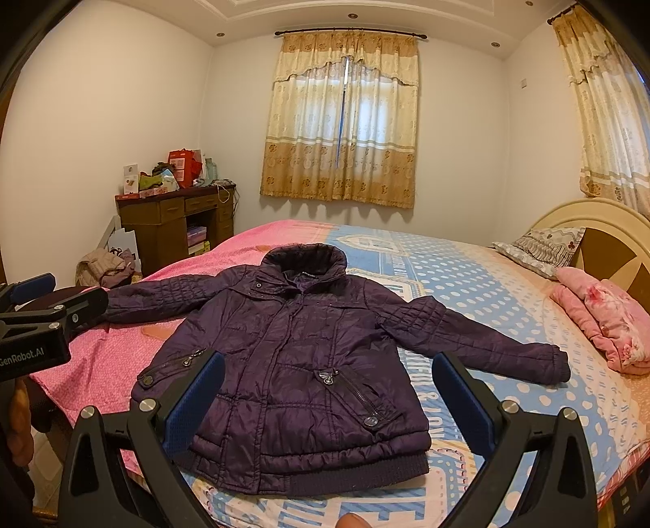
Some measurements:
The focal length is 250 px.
What depth would a depth sensor at the camera report for the pillow near (x=540, y=244)?
Answer:
1.15 m
What depth would a depth sensor at the camera report for the spot at pixel (x=307, y=397)?
Answer:
0.29 m
What depth would a depth sensor at the camera report for the spot at pixel (x=358, y=147)?
Answer:
2.03 m
What depth would a depth sensor at the camera report for the spot at pixel (x=265, y=468)?
Answer:
0.21 m
What depth would a depth sensor at the camera report for the spot at pixel (x=128, y=347)?
Answer:
0.36 m
